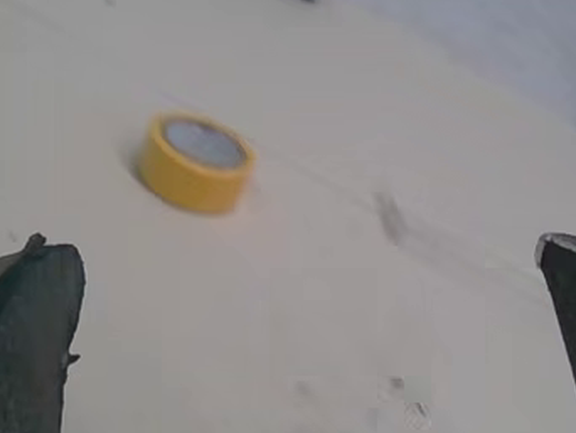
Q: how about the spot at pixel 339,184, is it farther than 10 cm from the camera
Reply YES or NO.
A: YES
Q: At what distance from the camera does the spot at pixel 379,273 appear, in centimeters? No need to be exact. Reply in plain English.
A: The z-distance from the camera to the spot at pixel 379,273 is 28 cm.
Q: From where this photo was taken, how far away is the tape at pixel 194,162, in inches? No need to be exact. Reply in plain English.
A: The depth of the tape at pixel 194,162 is 10 in.
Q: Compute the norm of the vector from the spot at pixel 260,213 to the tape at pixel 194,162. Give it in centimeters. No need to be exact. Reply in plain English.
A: The 3D distance between the spot at pixel 260,213 and the tape at pixel 194,162 comes to 4 cm.
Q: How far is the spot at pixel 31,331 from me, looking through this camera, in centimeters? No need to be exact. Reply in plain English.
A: Along the camera's viewing axis, the spot at pixel 31,331 is 8 cm out.
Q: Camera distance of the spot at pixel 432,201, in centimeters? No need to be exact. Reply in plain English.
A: In camera coordinates, the spot at pixel 432,201 has a depth of 37 cm.
